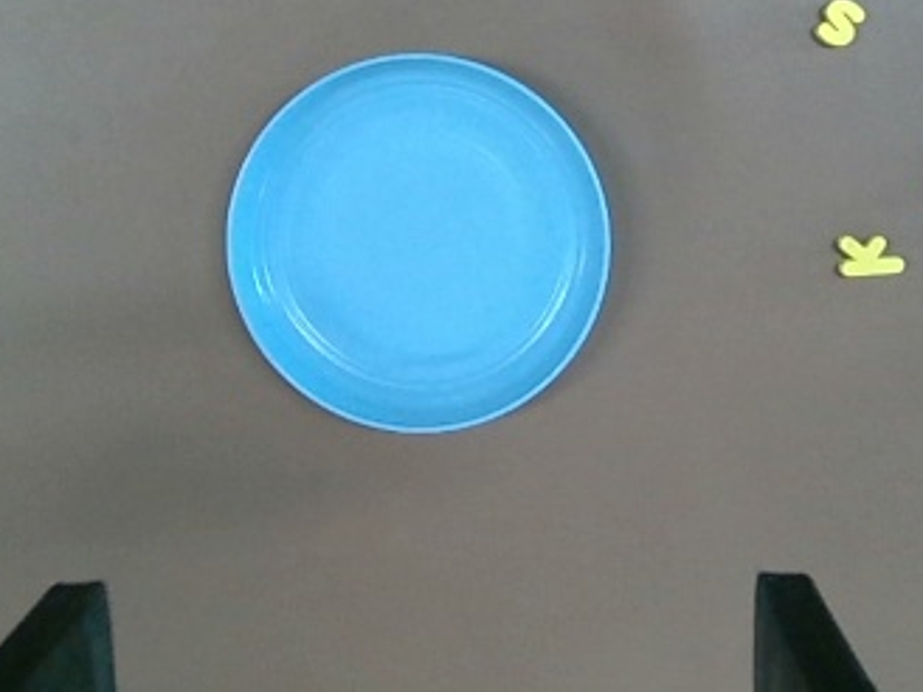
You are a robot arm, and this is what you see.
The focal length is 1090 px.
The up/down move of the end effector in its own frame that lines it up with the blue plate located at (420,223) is 0.6 cm up.
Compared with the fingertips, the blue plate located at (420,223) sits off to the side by 3.6 cm to the left.
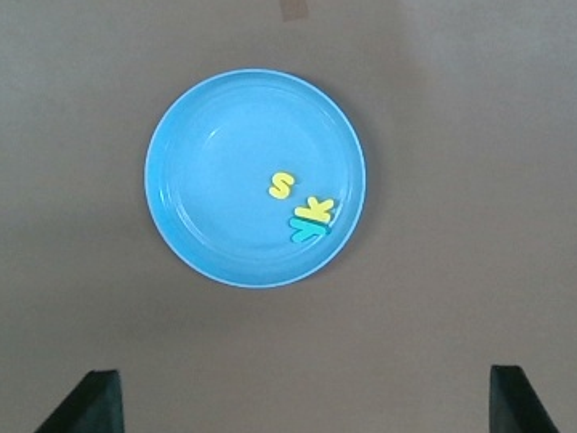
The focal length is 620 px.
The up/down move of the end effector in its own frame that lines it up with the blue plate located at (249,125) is 4.4 cm up.
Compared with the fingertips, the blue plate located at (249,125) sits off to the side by 8.1 cm to the left.
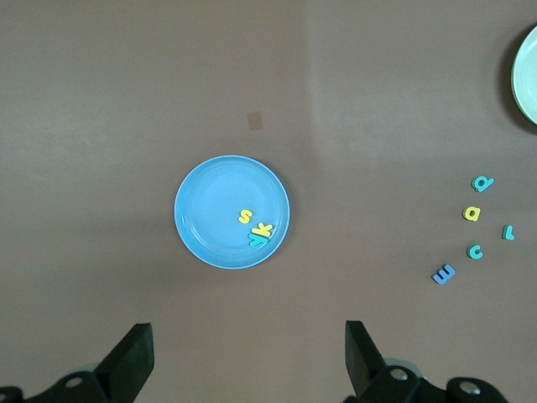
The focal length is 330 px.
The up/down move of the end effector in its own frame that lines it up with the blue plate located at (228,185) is 6.1 cm up.
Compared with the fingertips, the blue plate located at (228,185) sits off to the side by 6.5 cm to the left.
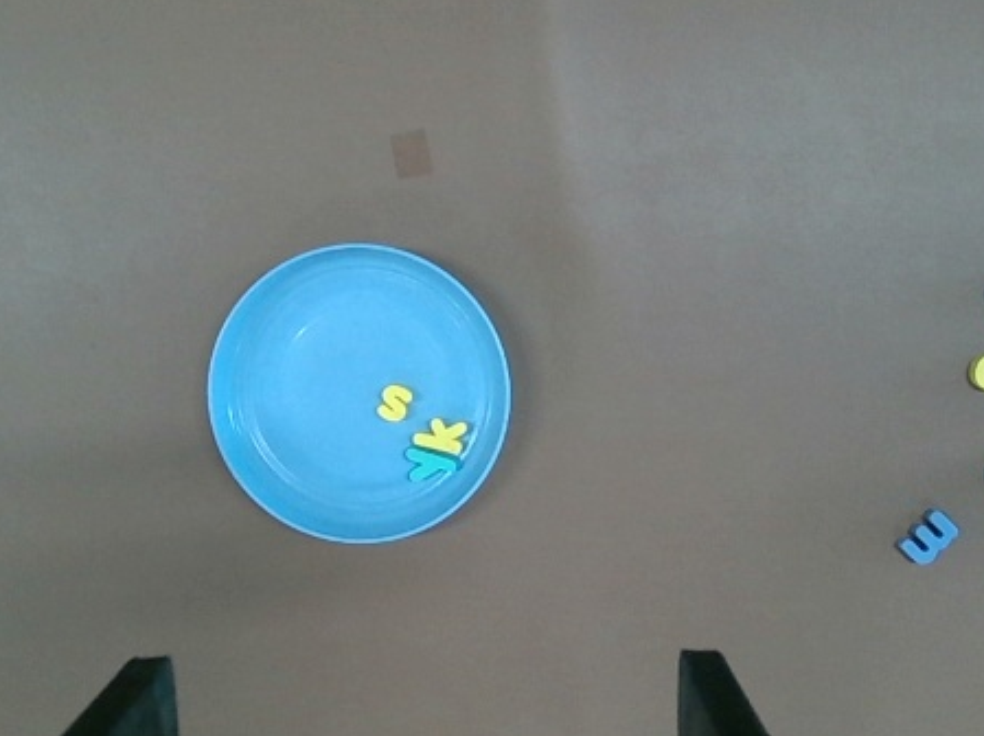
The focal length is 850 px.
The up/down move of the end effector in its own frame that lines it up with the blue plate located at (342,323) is 4.4 cm up.
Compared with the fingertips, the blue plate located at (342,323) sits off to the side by 8.5 cm to the left.
